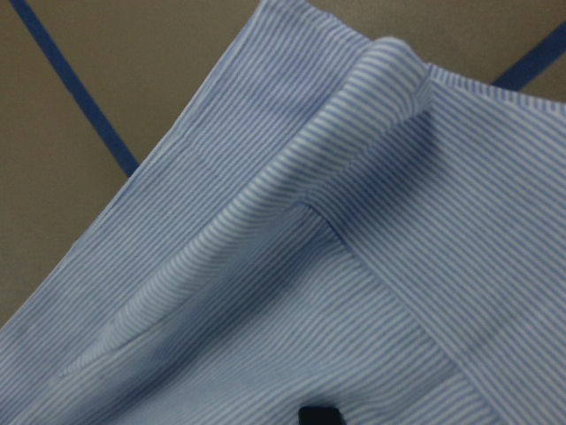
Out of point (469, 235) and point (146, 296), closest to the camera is point (469, 235).
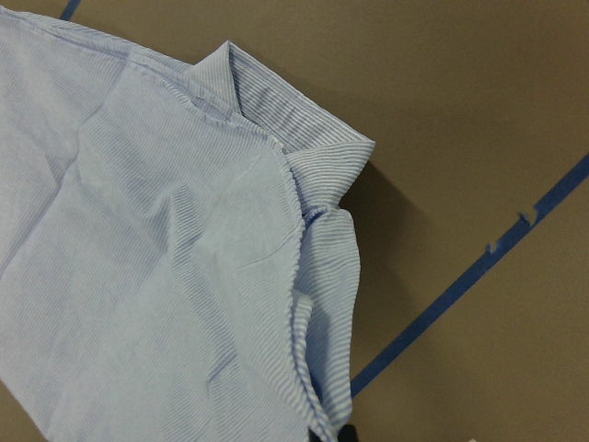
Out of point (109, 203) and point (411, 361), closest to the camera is point (411, 361).
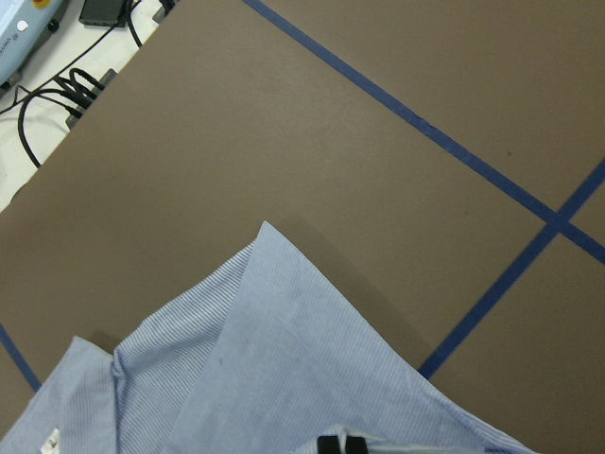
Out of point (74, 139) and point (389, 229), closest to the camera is point (389, 229).
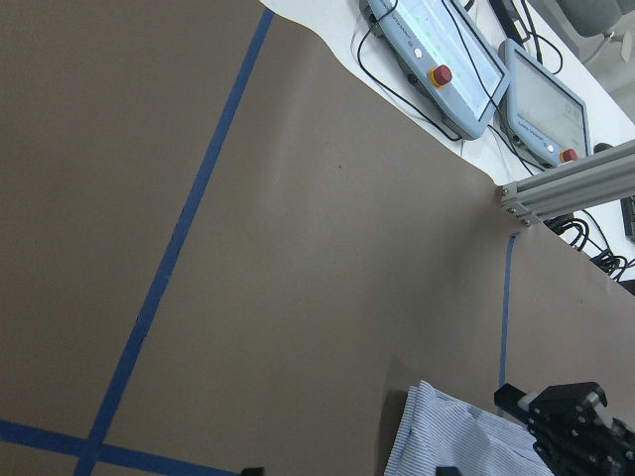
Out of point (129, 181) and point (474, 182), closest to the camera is point (129, 181).
